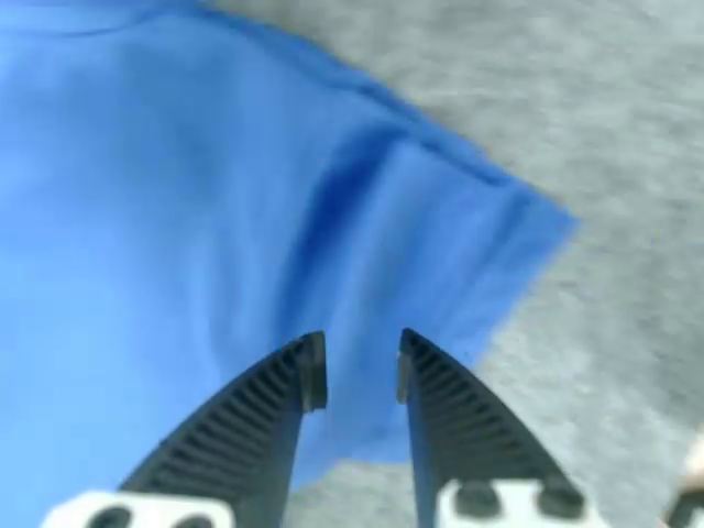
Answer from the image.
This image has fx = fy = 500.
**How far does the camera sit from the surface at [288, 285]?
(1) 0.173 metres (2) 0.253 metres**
(1)

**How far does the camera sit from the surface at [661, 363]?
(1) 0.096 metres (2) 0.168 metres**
(2)

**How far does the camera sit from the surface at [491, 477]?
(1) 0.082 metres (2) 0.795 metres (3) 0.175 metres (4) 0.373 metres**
(1)

